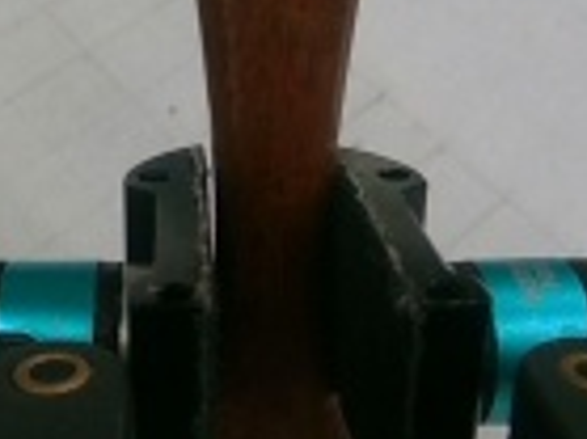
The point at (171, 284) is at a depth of 7.6 cm.
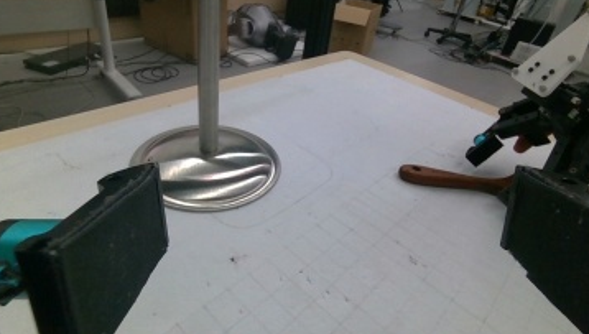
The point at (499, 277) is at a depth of 29.5 cm.
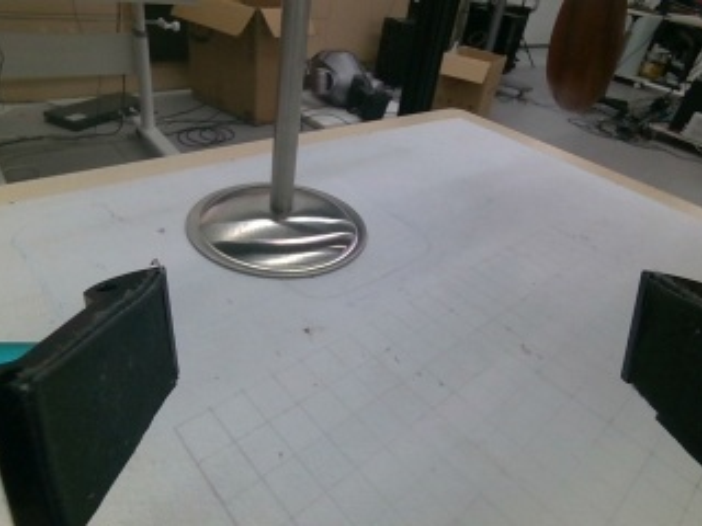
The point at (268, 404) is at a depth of 25.7 cm.
